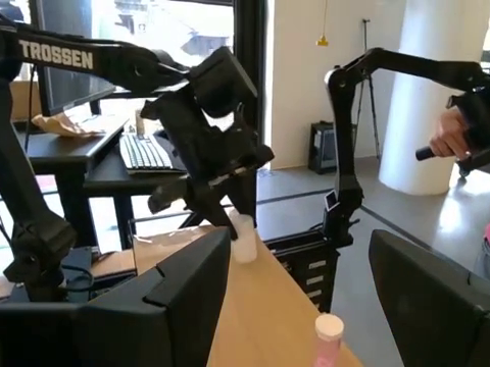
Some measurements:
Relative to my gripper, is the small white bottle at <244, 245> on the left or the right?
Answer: left
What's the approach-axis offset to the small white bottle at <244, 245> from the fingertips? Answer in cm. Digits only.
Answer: 31.5
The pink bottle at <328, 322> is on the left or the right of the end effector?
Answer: right
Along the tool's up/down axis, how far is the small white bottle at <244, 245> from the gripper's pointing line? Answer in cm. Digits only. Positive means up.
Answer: -18.2
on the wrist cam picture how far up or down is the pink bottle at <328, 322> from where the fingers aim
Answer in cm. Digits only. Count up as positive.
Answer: -17.1
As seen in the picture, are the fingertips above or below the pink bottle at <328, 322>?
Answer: above
